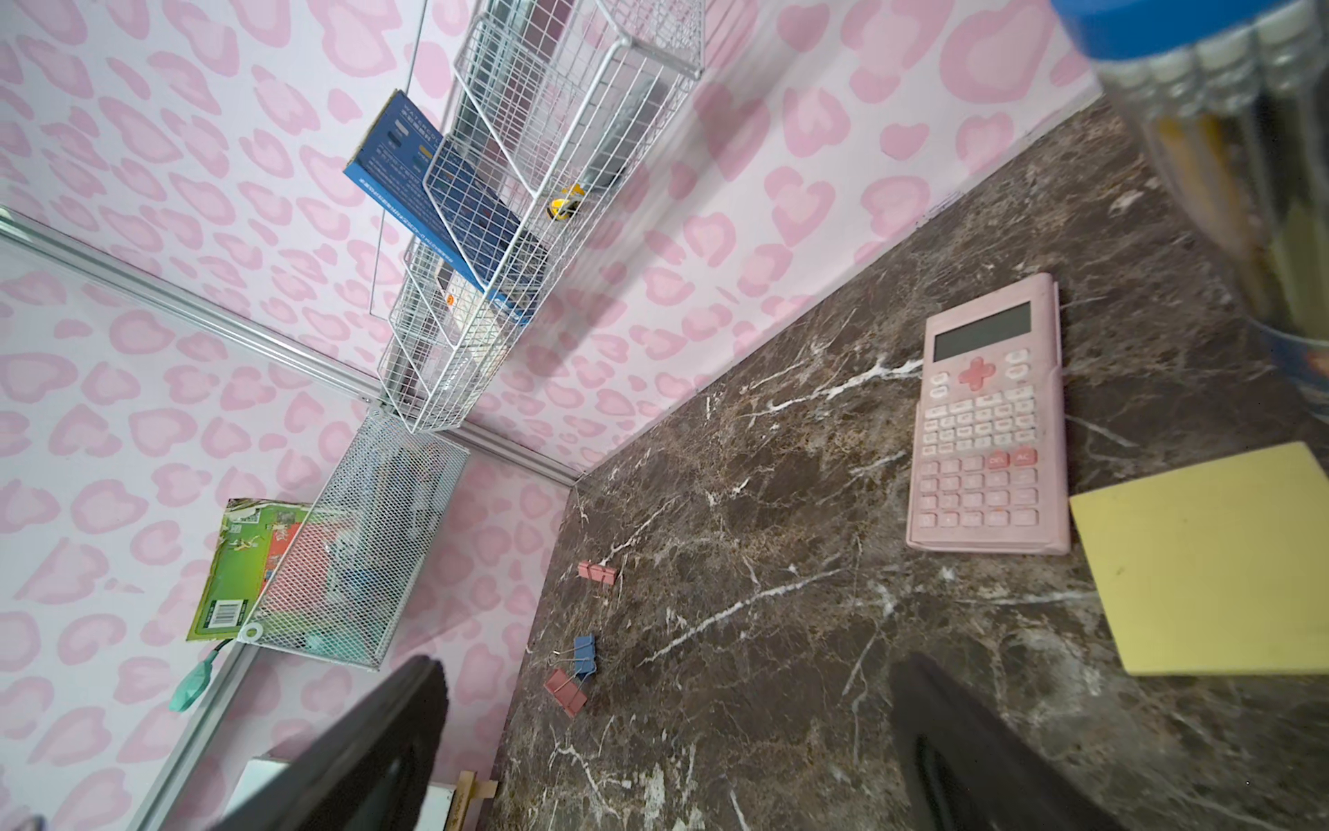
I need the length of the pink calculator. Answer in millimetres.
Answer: 161 mm
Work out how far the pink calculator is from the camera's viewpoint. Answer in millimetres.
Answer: 275 mm
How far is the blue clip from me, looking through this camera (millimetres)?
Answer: 616 mm
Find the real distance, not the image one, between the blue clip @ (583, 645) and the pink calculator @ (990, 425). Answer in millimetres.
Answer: 529 mm
